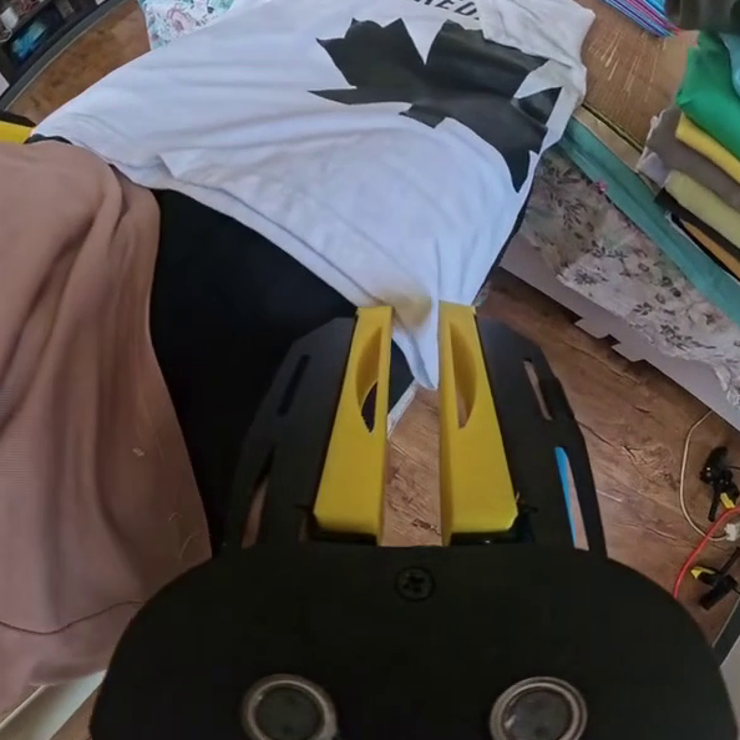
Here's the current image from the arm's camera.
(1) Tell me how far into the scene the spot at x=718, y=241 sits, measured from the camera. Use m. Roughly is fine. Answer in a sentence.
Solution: From where the picture was taken, the spot at x=718, y=241 is about 0.22 meters away.
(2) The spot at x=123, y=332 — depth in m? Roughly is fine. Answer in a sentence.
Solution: The spot at x=123, y=332 lies at roughly 0.13 meters from the camera.
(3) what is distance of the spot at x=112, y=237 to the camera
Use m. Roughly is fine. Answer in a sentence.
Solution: The depth of the spot at x=112, y=237 is 0.14 meters.
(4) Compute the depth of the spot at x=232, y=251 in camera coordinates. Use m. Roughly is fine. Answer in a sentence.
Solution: Along the camera's viewing axis, the spot at x=232, y=251 is 0.15 meters out.
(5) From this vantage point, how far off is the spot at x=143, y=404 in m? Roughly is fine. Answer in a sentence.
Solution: Along the camera's viewing axis, the spot at x=143, y=404 is 0.13 meters out.
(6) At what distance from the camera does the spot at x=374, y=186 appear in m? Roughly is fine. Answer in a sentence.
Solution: The camera depth at the spot at x=374, y=186 is 0.17 meters.
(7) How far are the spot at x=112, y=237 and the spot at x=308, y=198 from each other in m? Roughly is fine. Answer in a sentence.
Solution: As the crow flies, the spot at x=112, y=237 to the spot at x=308, y=198 is 0.10 meters.
